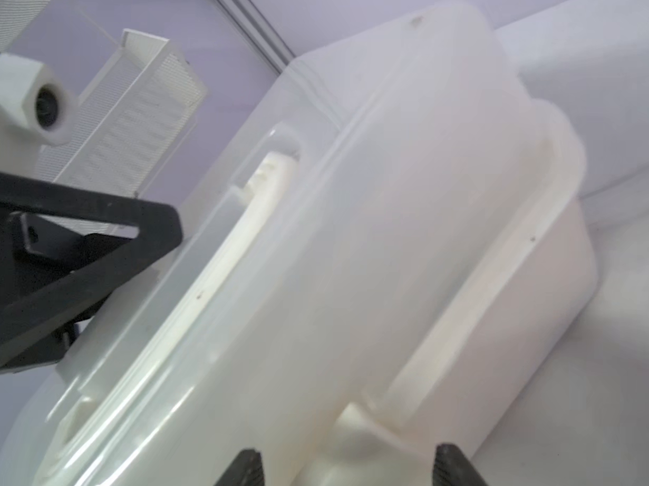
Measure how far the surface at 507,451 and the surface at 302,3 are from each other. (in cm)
52.3 centimetres
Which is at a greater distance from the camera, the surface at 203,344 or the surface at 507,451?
the surface at 507,451
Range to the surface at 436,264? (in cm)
9.9 centimetres
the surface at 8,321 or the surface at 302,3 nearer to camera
the surface at 8,321
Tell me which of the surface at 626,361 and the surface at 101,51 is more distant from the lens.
the surface at 101,51
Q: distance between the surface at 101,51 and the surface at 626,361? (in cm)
59.9 centimetres
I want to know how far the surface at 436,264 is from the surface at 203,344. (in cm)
6.6 centimetres
